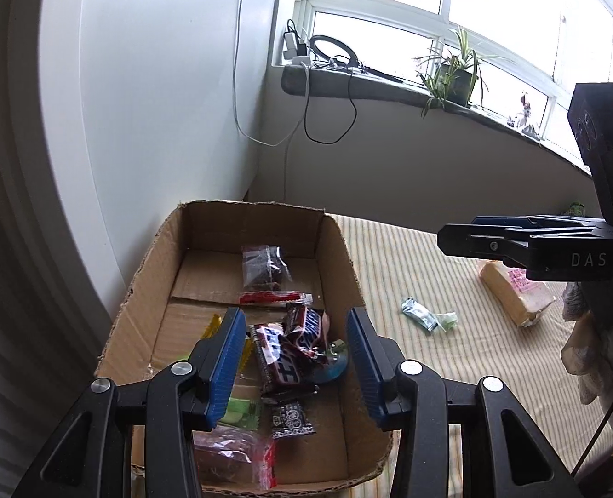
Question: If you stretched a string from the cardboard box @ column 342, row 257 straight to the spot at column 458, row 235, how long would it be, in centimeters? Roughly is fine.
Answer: Roughly 11 centimeters

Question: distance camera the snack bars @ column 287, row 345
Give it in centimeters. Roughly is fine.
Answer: Roughly 19 centimeters

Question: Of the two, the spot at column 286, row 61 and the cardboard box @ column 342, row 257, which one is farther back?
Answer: The spot at column 286, row 61

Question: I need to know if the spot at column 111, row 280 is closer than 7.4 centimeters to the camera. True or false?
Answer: False

